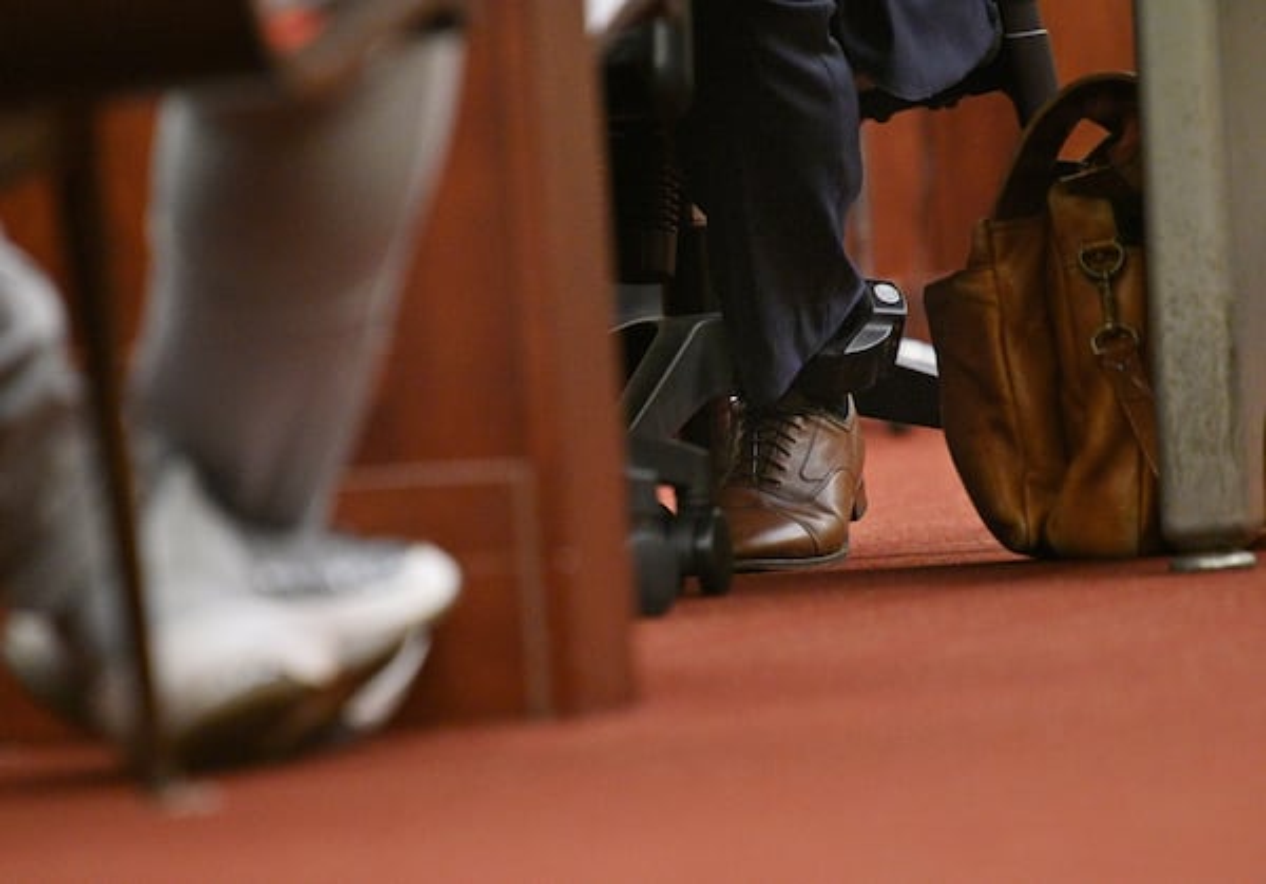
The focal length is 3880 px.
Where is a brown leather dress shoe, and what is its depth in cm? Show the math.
Location: (794, 486)
Edge pixels: (769, 568), (817, 408)
Size in the image = sqrt((817 - 769)**2 + (568 - 408)**2) = 167 px
True size ~ 13.9 cm
Distance from the camera = focal length * true size / size in the image = 3880 * 13.9 / 167 = 322.9 cm
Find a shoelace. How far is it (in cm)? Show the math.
Location: (764, 446)
Edge pixels: (752, 484), (779, 410)
Size in the image = sqrt((779 - 752)**2 + (484 - 410)**2) = 79 px
True size ~ 6.5 cm
Distance from the camera = focal length * true size / size in the image = 3880 * 6.5 / 79 = 319.2 cm
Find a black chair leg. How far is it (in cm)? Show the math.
Location: (108, 410)
Edge pixels: (70, 112), (159, 783)
Size in the image = sqrt((159 - 70)**2 + (783 - 112)**2) = 677 px
True size ~ 35.2 cm
Distance from the camera = focal length * true size / size in the image = 3880 * 35.2 / 677 = 201.7 cm
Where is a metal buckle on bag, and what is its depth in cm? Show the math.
Location: (1102, 277)
Edge pixels: (1100, 241), (1113, 347)
Size in the image = sqrt((1113 - 1100)**2 + (347 - 241)**2) = 107 px
True size ~ 8.4 cm
Distance from the camera = focal length * true size / size in the image = 3880 * 8.4 / 107 = 304.6 cm
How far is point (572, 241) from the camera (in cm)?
231.8
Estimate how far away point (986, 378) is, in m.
3.150
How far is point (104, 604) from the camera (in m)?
2.105
